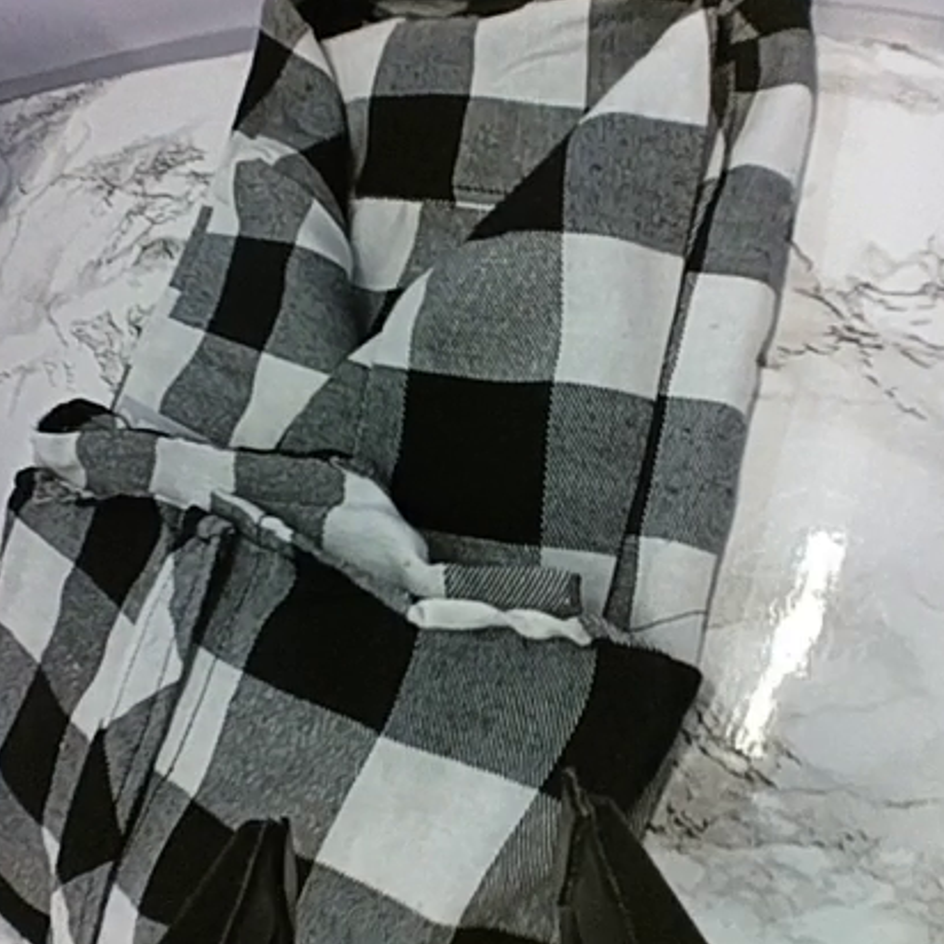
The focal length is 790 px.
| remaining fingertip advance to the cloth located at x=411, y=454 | 118 millimeters |
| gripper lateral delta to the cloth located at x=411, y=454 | 3 millimeters to the right |
